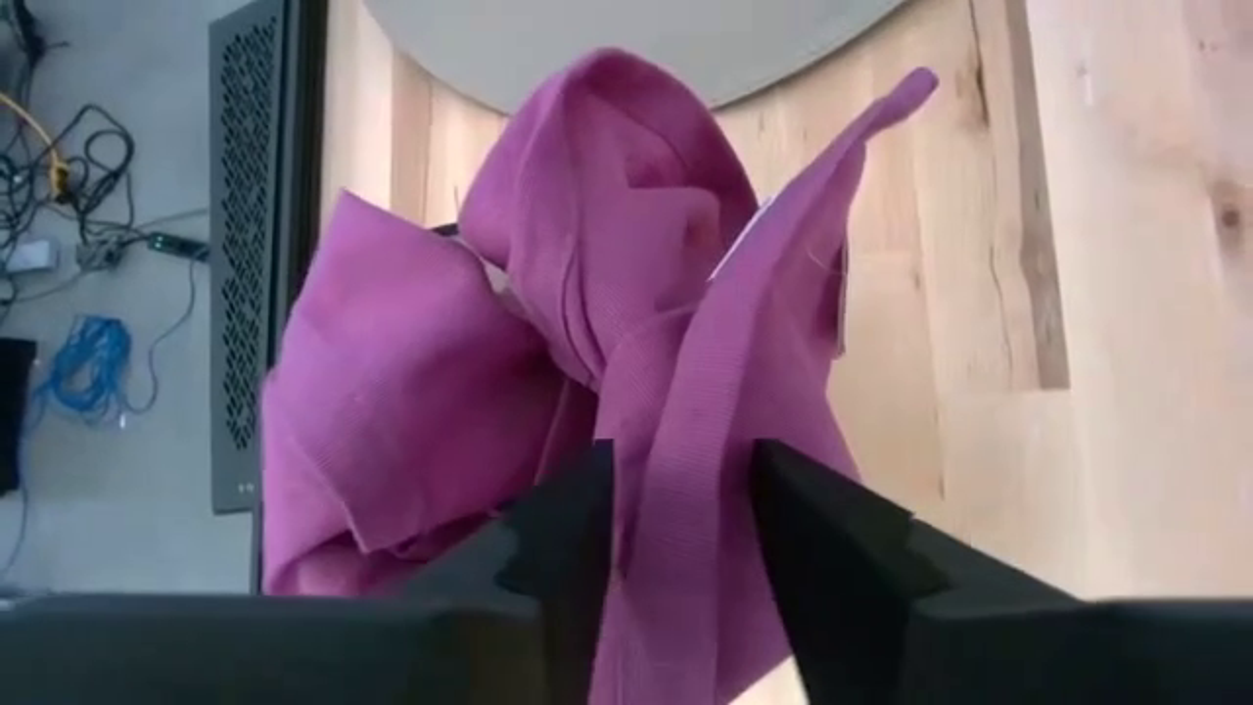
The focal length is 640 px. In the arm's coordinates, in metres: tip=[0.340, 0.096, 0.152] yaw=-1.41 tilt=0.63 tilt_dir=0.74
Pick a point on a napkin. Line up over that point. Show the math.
Napkin: at (588, 353)
Going straight down, the gripper lands at: (689, 469)
Error right in the picture ≈ -0.015 m
Error up in the picture ≈ 0.021 m
Picture right, in the arm's axes = (cos(yaw), sin(yaw)) = (cos(-1.41), sin(-1.41)) = (0.160, -0.987)
Picture up, in the arm's axes = (-sin(yaw), cos(yaw)) = (0.987, 0.160)
Move = error right × picture right + error up × picture up = -0.015 × (0.160, -0.987) + 0.021 × (0.987, 0.160) = (0.018, 0.018) m
New position = tip + move = (0.340, 0.096) + (0.018, 0.018) = (0.358, 0.114) m
Distance to move = √(0.018² + 0.018²) = 0.025 m
Lined up before the move (within 0.02 m)? 0.025 ≥ 0.02, so no
